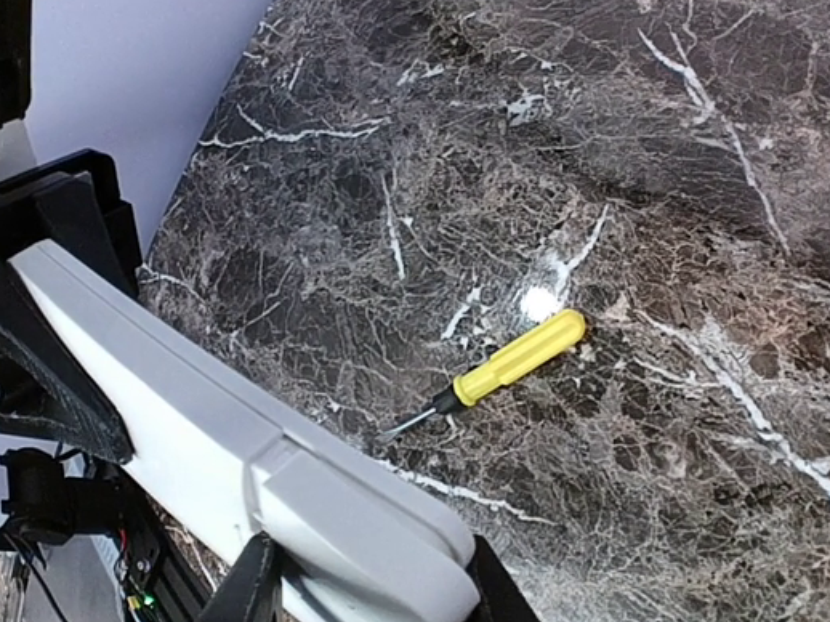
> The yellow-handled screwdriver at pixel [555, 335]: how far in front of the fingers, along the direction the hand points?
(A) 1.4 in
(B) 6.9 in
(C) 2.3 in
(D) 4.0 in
(B)
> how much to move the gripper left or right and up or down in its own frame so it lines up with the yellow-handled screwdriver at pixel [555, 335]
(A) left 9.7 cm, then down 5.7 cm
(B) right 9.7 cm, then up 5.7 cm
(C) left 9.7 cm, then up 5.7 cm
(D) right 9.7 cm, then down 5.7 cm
(D)
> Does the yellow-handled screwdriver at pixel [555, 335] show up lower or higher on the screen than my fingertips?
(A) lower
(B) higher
(B)
